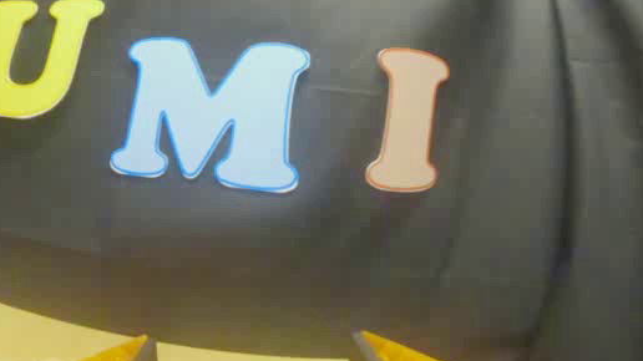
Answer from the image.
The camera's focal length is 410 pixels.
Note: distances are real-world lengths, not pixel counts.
From the spot at (x=525, y=123), how far is the spot at (x=312, y=8)?
Answer:
approx. 52.3 cm
In this picture, how far from the camera is the spot at (x=101, y=28)?
Answer:
approx. 66.5 cm
Measured from the camera, is the spot at (x=550, y=178) farther than the spot at (x=31, y=315)?
Answer:
yes
